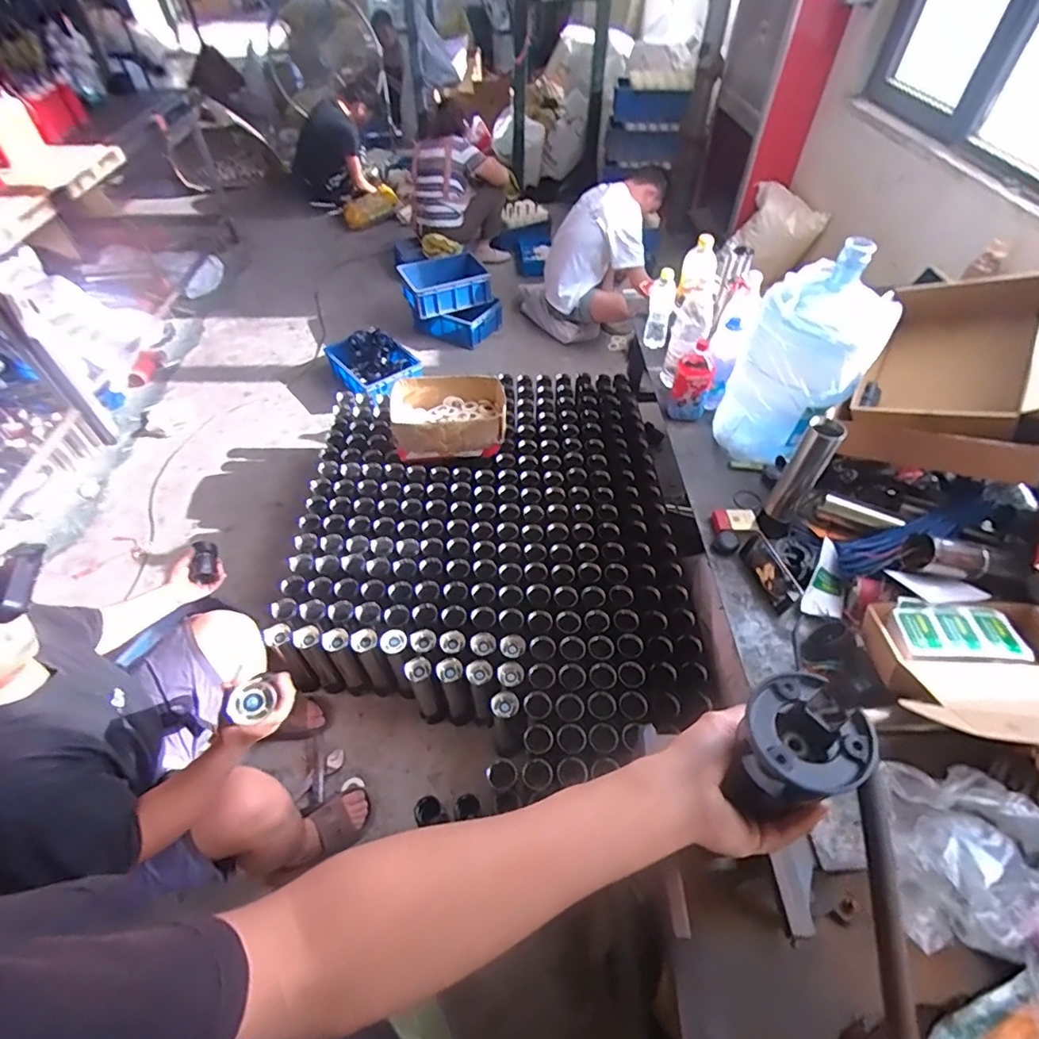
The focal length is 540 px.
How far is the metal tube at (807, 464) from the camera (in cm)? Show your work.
Opposite edges: (836, 419), (772, 520)
True size ≈ 24.2 cm
Size in pixels = √((836 − 772)² + (520 − 419)²) = 120 px
Depth = focal length × true size / size in pixels = 540 × 24.2 / 120 = 108.9 cm
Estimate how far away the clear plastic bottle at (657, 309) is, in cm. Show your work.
Opposite edges: (666, 267), (654, 350)
True size ≈ 24.9 cm
Size in pixels = √((666 − 654)² + (350 − 267)²) = 84 px
Depth = focal length × true size / size in pixels = 540 × 24.9 / 84 = 160.1 cm
